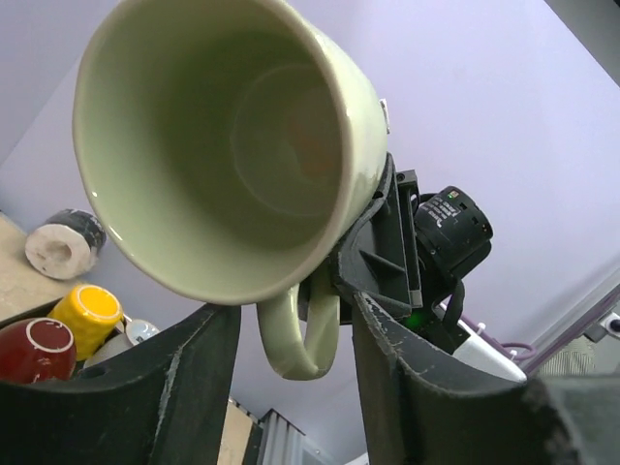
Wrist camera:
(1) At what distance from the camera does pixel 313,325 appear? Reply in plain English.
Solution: The distance from the camera to pixel 313,325 is 15.1 cm.
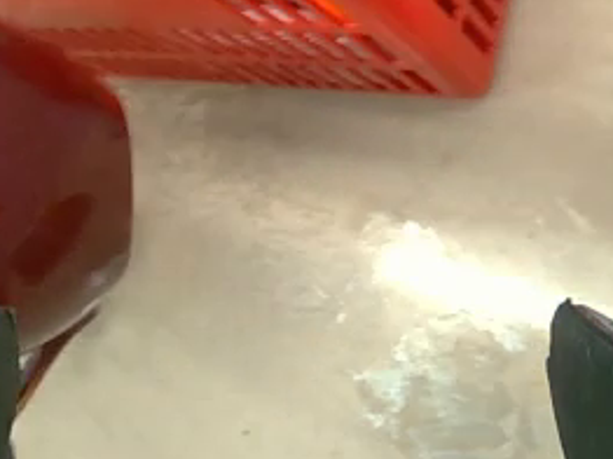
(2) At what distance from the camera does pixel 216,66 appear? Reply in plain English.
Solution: The distance from the camera to pixel 216,66 is 50.1 cm.
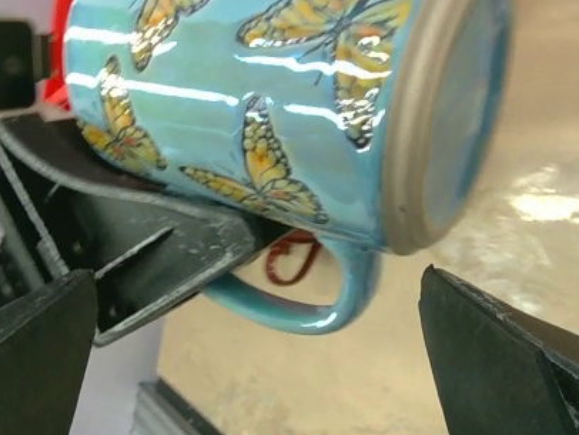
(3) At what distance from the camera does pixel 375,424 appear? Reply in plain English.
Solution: The distance from the camera to pixel 375,424 is 47.6 cm.
